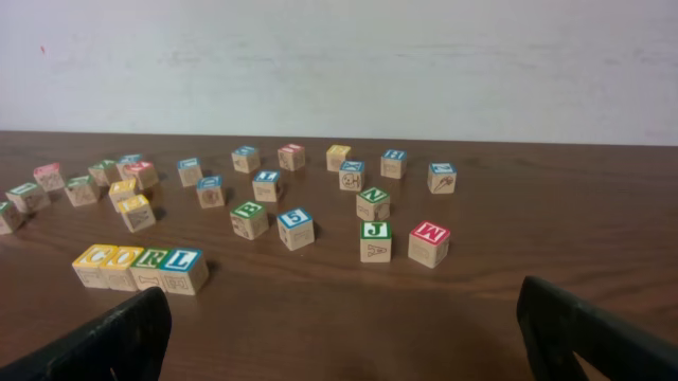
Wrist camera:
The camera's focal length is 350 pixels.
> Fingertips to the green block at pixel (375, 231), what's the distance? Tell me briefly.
25.3 cm in a straight line.
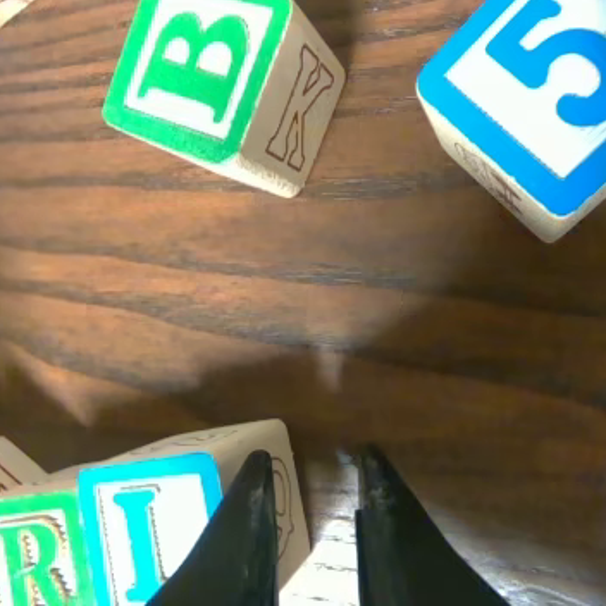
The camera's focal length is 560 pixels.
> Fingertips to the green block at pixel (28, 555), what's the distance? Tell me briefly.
5.1 cm in a straight line.
